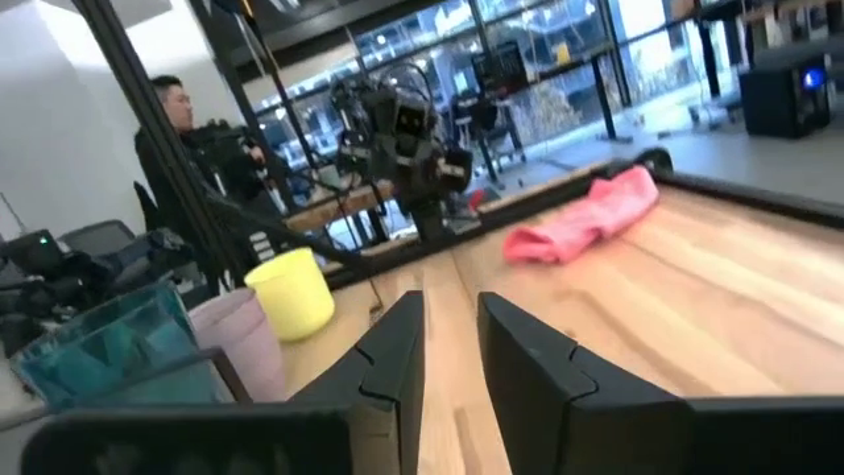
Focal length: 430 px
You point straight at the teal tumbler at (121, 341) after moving 19.9 centimetres to the left and 10.1 centimetres down.
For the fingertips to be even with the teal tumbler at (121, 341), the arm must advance 13.2 centimetres.
